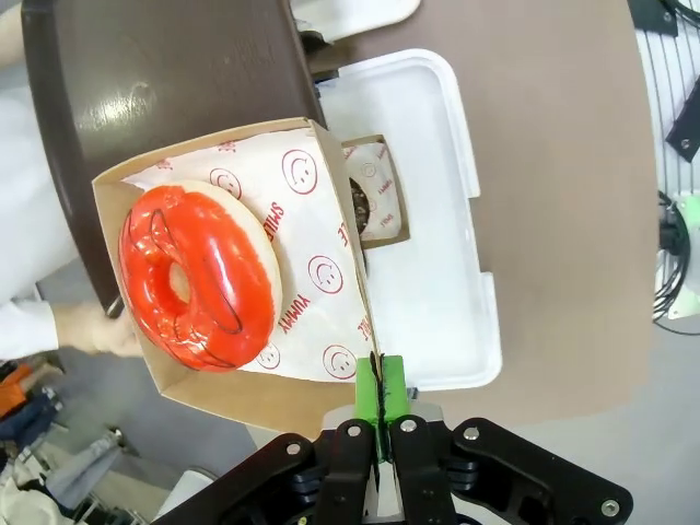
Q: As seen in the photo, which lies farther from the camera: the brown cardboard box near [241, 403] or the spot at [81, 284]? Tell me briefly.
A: the spot at [81, 284]
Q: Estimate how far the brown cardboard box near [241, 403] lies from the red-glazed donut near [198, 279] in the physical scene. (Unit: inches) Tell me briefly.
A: About 3.9 in.
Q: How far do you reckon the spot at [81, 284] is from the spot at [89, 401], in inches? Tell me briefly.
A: Just about 56.2 in.
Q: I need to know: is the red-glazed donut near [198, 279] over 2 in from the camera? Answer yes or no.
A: yes
